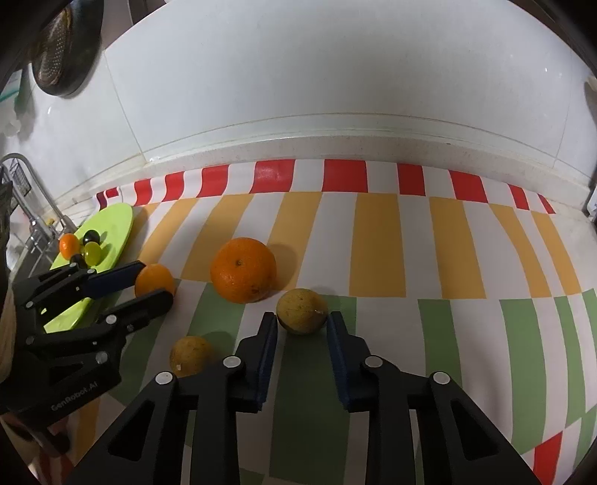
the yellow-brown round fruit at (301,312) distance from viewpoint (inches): 4
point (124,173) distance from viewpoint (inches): 10
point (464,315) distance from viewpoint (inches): 5
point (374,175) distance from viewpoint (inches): 8
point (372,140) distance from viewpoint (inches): 8
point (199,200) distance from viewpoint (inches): 9
